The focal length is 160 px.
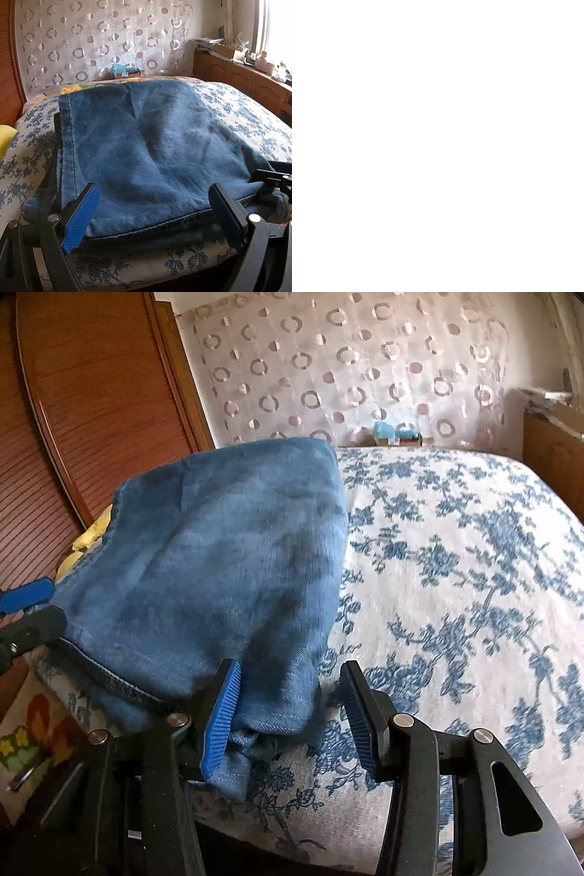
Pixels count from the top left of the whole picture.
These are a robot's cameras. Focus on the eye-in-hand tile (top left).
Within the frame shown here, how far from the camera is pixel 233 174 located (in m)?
0.17

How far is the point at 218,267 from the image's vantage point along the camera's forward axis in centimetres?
11.7

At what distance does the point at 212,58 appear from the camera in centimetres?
164.7

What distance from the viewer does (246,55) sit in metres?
1.40

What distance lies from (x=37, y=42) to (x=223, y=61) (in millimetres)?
2270

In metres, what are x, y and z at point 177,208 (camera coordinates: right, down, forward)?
(0.025, 0.049, 0.118)

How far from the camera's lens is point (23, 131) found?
278 millimetres

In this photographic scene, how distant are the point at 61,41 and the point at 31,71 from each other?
53.7cm

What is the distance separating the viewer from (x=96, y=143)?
191 mm

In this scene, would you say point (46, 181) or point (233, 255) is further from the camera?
point (46, 181)

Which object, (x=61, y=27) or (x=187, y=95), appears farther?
(x=61, y=27)

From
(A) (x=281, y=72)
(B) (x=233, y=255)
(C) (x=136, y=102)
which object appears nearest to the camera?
(B) (x=233, y=255)

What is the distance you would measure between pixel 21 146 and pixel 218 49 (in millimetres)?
2098

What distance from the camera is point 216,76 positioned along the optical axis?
1.70m

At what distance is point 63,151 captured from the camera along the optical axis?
170mm

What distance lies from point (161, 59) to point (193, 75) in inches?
21.82

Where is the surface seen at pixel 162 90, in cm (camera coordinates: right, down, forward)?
(2.8, -9.6, 26.1)
